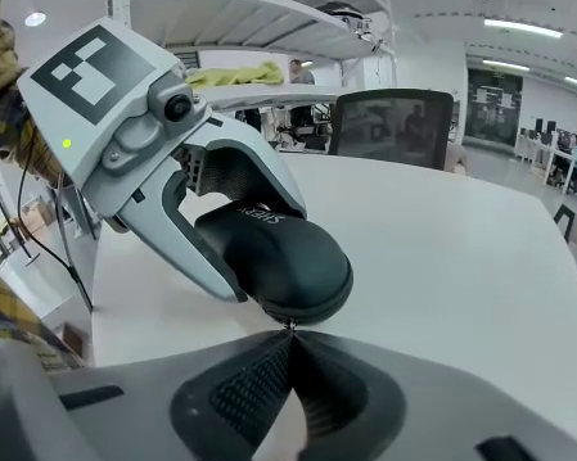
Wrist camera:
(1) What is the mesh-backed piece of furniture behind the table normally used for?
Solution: It is a chair, normally used for sitting on.
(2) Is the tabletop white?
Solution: Yes, it is white.
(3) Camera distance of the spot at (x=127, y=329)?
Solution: Approximately 13.3 centimetres
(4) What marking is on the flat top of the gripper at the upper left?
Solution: It has a black square marker with a white blocky pattern inside.
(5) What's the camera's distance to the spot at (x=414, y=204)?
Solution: Approximately 26.3 centimetres
